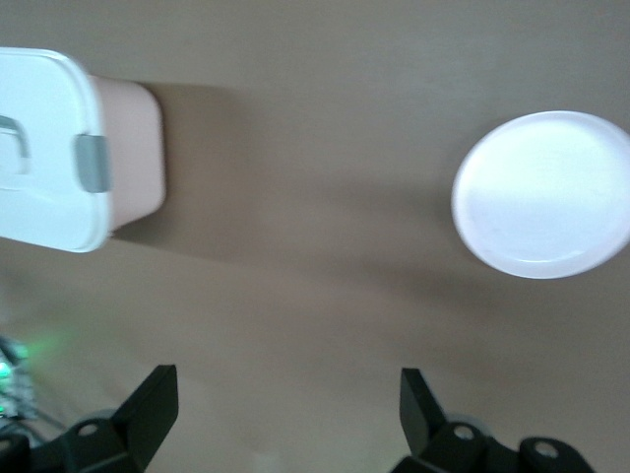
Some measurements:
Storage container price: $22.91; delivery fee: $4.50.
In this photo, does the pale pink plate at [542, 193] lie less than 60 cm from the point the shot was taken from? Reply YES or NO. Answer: YES
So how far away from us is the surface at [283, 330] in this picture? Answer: 58.8 cm
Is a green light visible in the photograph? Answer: Yes, a green light is visible at the lower left.
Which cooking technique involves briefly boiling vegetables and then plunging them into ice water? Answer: Blanching.
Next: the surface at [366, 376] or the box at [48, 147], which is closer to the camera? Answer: The box at [48, 147]
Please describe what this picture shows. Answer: The picture shows a white lidded container at the left and a white plate at the right on a plain greyish-brown surface, with two black gripper fingers along the bottom edge and a small device with a glowing light at the lower left.
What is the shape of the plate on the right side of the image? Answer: The plate is round.
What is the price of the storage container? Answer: The price of the storage container is $22.91.
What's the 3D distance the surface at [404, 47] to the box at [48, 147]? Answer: 43.1 cm
